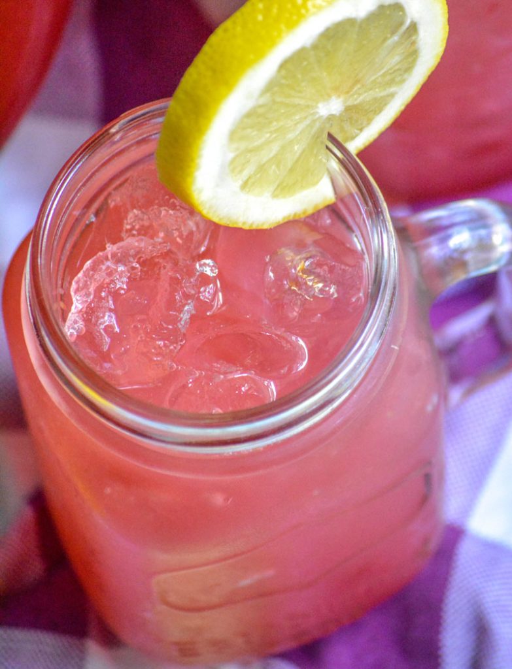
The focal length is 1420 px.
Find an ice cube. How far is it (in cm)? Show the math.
Pixel: (138, 308)
Edge pixels: (87, 360), (201, 260)
Apparent size = sqrt((201 - 87)^2 + (360 - 260)^2) = 152 px
Real size ≈ 2.9 cm
Depth = focal length * real size / apparent size = 1420 * 2.9 / 152 = 27.1 cm
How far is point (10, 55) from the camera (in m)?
0.30
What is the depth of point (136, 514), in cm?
26.0
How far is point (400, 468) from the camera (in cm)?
27.8
